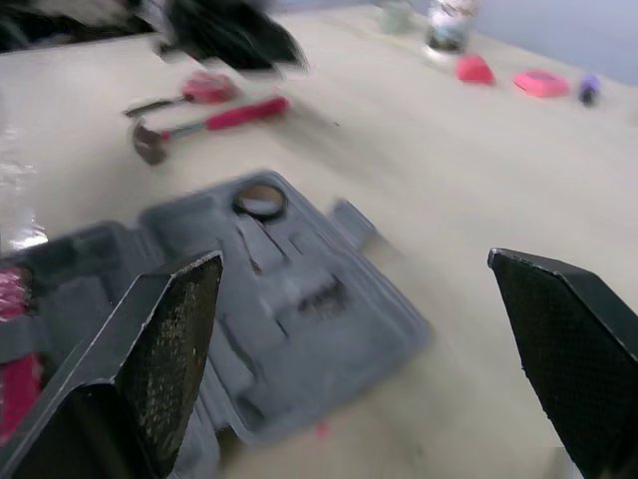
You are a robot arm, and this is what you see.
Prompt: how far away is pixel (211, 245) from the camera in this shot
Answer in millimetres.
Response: 280

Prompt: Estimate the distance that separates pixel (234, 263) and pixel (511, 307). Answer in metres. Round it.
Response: 0.20

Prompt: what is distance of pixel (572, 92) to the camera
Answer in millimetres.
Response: 540

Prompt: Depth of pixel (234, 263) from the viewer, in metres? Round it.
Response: 0.27

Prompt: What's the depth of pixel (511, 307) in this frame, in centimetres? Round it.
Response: 9

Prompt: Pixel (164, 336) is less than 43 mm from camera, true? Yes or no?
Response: No

